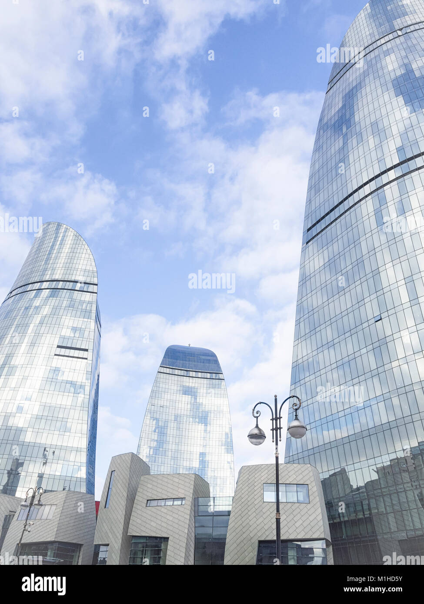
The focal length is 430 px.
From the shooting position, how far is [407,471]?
49.8 metres

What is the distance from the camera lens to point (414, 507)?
47719mm

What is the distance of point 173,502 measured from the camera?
44.1 meters

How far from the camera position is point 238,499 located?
42.4 m

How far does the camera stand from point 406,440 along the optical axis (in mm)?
50938

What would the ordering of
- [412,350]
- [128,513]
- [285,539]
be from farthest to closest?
1. [412,350]
2. [128,513]
3. [285,539]

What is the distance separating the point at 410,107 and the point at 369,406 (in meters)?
50.6

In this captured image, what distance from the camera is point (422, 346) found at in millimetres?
53062

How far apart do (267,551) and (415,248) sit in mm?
42775

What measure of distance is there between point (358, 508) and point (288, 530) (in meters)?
21.4

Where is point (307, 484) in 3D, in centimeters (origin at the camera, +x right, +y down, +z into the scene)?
(916, 1755, 4144)

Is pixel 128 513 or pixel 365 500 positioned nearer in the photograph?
pixel 128 513

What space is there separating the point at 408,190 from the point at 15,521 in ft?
239

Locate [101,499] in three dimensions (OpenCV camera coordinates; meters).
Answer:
(-12.19, 21.77, 47.34)

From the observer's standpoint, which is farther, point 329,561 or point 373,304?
point 373,304

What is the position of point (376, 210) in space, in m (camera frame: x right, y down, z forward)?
(26.33, -14.59, 69.00)

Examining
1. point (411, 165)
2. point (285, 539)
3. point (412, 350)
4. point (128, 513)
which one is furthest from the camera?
point (411, 165)

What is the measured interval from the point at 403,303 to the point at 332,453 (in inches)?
918

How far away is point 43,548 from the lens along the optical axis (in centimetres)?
5238

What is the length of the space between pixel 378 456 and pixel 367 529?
880 cm

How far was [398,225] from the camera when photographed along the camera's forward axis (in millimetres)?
63781

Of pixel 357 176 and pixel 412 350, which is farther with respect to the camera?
pixel 357 176

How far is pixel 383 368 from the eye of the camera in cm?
5750
